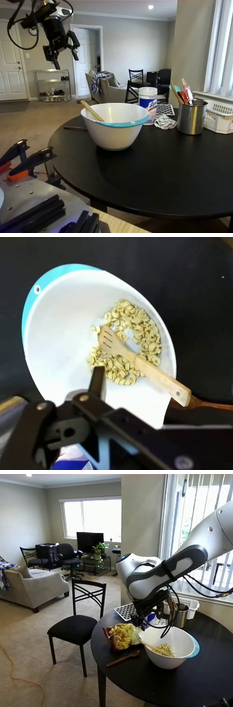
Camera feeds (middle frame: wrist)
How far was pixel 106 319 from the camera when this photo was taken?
0.538 meters

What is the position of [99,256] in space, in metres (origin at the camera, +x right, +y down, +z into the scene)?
(-0.037, -0.217, 0.534)

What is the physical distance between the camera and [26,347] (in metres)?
0.460

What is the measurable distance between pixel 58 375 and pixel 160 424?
23.8 cm

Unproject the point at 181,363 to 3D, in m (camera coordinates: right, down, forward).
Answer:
(0.141, 0.022, 0.505)

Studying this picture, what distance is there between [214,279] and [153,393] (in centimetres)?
24.8

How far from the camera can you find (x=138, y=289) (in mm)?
515

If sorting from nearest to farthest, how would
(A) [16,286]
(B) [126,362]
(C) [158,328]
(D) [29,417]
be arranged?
(D) [29,417] < (C) [158,328] < (B) [126,362] < (A) [16,286]

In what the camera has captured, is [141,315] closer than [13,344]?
Yes

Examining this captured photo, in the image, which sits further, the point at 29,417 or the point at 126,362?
the point at 126,362

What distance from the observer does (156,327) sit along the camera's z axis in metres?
0.471

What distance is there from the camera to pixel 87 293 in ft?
1.500

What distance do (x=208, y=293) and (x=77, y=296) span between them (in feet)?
0.832

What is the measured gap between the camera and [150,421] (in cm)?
40.3

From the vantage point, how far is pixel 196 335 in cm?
48.0

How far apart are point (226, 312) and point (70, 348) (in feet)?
1.078

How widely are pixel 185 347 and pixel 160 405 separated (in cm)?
15.8

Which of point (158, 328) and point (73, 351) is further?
point (73, 351)

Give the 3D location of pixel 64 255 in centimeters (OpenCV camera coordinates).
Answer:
(-12.4, -23.4, 57.1)

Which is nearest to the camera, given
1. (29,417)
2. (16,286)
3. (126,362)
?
(29,417)

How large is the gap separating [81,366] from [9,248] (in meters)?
0.374

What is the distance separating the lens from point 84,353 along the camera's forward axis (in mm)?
550

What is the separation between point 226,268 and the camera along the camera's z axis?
1.422ft
